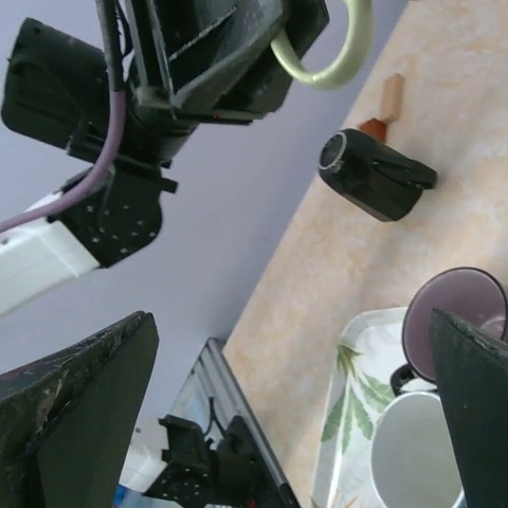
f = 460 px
Suppose the picture were reflected as in a mirror. Where would the gripper sit relative to the mug located at <417, 482>, right or left?
Answer: right
If the leaf-print tray located at <370, 354> were pushed directly away from the centre of the photo, which way would it move in the image, left or right?
Answer: right
